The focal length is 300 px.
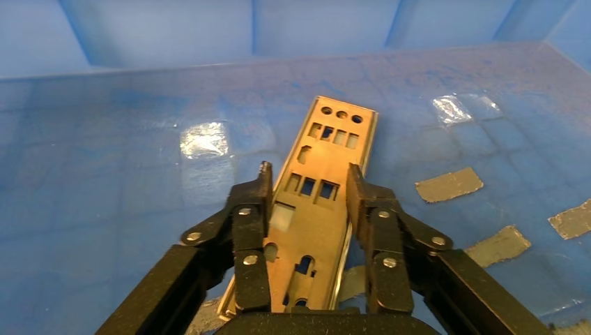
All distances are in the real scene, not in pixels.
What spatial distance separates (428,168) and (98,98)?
23.6 centimetres

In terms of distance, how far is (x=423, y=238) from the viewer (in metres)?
0.11

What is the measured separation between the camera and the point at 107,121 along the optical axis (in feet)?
0.66

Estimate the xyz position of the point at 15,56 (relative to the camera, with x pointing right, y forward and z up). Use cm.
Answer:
(-19.2, 20.7, 7.8)

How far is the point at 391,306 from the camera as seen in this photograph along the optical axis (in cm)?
7.8

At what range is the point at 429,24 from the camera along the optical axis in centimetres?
27.7

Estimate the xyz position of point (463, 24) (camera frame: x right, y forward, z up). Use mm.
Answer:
(161, 288, 141)

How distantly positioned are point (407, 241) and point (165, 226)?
0.398ft

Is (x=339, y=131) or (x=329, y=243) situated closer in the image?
(x=329, y=243)

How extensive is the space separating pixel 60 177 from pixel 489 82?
339 millimetres

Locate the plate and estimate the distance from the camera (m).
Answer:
[333, 139], 0.200 m

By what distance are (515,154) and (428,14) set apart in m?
0.14

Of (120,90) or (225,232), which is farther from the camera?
(120,90)

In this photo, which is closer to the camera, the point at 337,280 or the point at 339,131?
the point at 337,280

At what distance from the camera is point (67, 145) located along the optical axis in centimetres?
18.7

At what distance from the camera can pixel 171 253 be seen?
9.7cm

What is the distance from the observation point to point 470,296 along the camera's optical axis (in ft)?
0.28

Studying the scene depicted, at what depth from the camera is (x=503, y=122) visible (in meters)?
0.24
